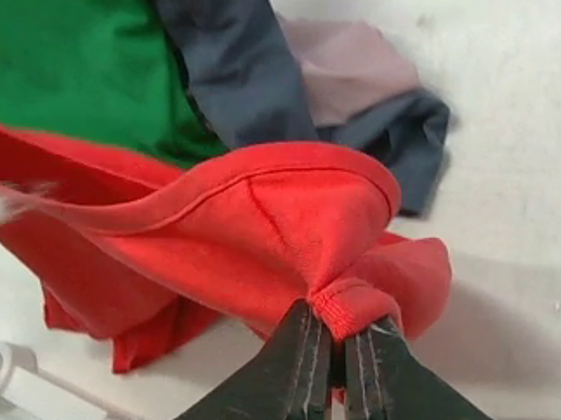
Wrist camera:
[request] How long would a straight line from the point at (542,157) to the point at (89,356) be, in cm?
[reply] 40.7 centimeters.
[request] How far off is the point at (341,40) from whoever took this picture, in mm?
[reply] 534 millimeters.
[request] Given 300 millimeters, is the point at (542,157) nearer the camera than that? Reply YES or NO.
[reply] NO.
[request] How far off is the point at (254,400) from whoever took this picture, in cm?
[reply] 9.0 centimeters.
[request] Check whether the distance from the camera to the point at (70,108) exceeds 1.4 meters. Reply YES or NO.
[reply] NO.
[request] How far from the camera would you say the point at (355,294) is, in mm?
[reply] 130 millimeters.
